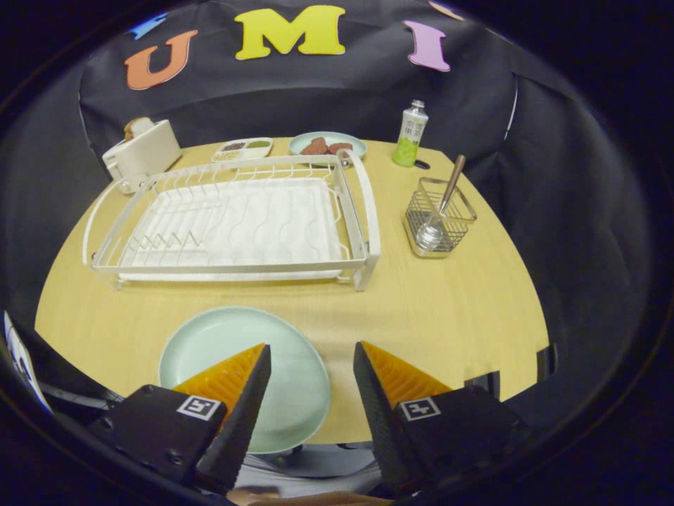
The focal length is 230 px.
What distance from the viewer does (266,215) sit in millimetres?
356

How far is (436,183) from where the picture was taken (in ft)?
1.06

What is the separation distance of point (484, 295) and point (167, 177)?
0.64 metres

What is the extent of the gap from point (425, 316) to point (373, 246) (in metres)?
0.14

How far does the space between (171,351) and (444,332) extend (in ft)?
1.07

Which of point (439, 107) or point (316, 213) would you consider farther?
point (439, 107)

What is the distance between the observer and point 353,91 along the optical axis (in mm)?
557

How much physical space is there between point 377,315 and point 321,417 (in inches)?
6.01

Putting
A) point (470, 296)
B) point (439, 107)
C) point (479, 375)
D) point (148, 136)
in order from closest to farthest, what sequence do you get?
point (479, 375), point (470, 296), point (148, 136), point (439, 107)

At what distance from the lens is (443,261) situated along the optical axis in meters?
0.34

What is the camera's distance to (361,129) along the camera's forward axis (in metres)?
0.69

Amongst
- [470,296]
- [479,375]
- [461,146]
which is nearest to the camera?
[479,375]

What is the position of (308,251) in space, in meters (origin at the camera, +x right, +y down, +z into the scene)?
(-0.039, -0.002, 0.311)

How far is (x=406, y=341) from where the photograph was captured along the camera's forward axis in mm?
243

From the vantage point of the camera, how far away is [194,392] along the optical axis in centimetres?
6.7

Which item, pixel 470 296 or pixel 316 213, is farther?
pixel 316 213

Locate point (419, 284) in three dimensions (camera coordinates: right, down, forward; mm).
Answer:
(117, 51, 303)

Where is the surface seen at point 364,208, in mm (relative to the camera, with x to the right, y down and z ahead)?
(49, -92, 400)

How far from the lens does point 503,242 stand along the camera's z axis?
404 mm

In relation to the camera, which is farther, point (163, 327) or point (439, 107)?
point (439, 107)

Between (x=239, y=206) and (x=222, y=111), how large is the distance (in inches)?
21.48

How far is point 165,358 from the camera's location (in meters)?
0.16

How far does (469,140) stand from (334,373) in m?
1.01
